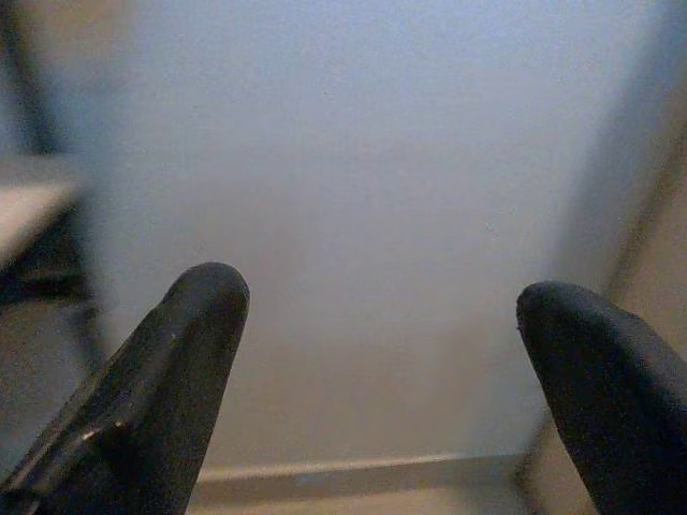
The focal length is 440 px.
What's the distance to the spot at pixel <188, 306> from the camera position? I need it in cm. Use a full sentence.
Relative to the camera, the spot at pixel <188, 306> sits at a depth of 7.8 cm.

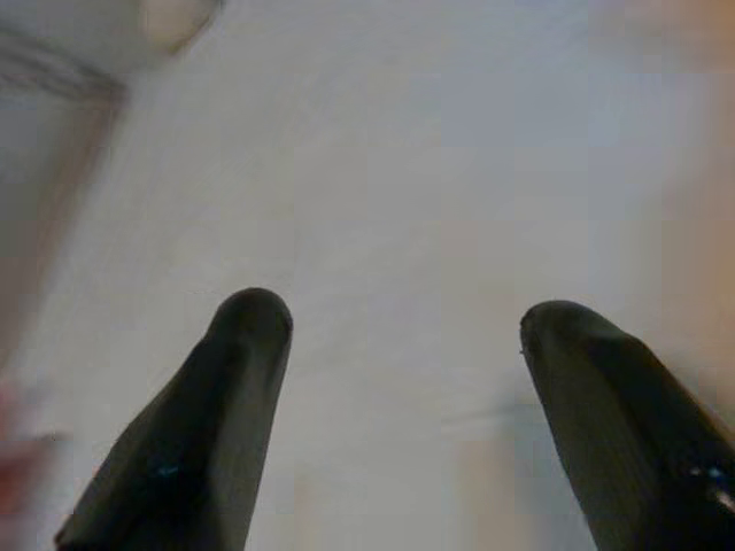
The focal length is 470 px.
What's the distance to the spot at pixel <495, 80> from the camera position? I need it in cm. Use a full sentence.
Relative to the camera, the spot at pixel <495, 80> sits at a depth of 22.3 cm.

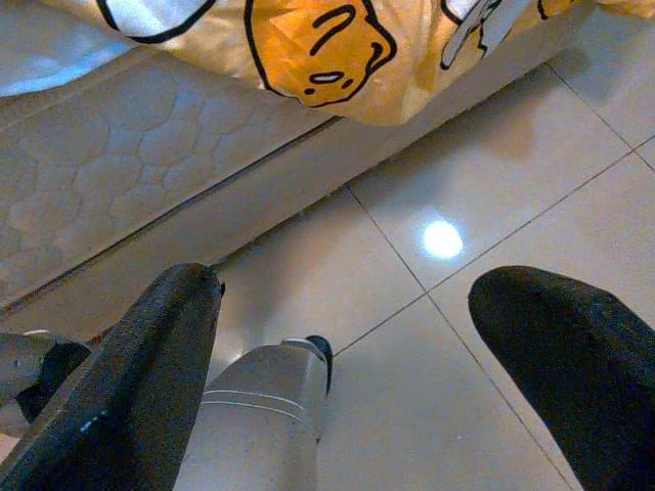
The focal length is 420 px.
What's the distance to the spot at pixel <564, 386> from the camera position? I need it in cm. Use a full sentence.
Relative to the camera, the spot at pixel <564, 386> sits at a depth of 7.4 cm.

